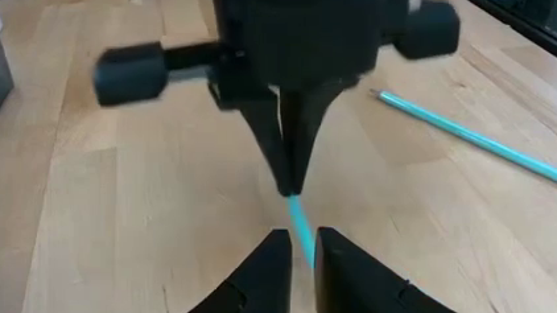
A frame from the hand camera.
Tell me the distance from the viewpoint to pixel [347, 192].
0.284 metres.
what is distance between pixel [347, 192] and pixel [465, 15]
0.338 metres.
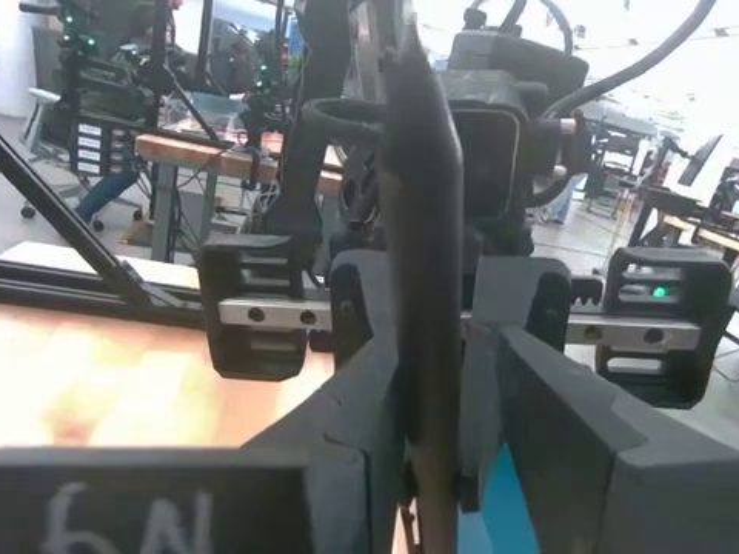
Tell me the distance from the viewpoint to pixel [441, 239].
0.073 metres.
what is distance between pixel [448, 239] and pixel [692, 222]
3.982 metres.
